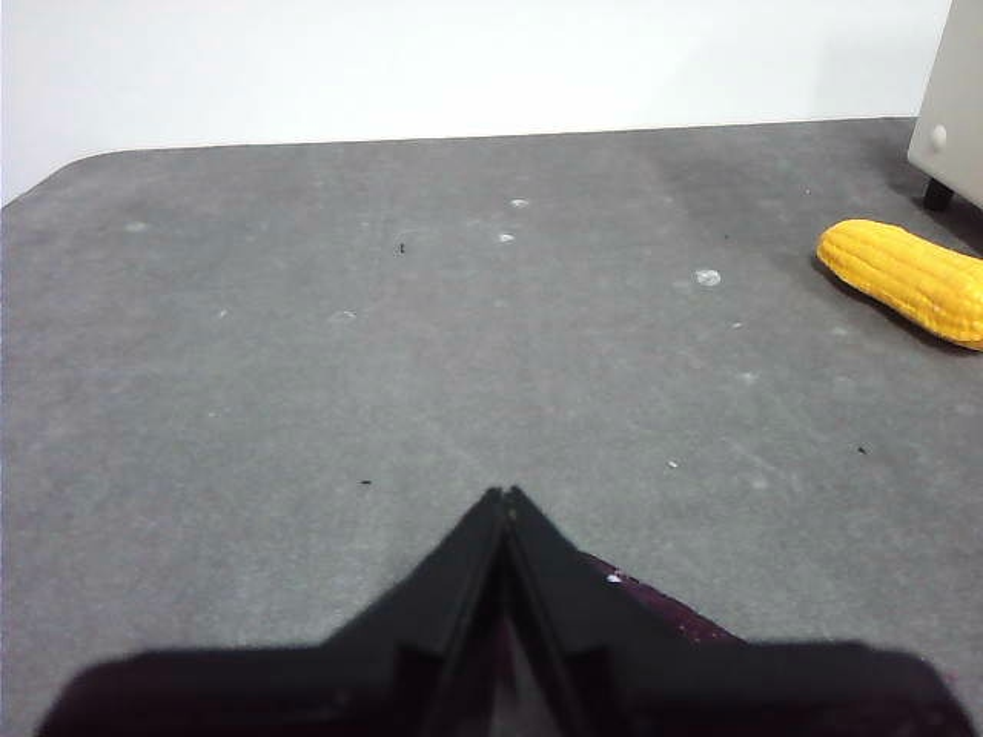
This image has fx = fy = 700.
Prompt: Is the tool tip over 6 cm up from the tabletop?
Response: Yep

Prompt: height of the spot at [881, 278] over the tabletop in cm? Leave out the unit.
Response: 2.2

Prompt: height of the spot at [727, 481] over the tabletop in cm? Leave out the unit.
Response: 0.0

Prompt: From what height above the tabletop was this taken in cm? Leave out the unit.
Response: 21.0

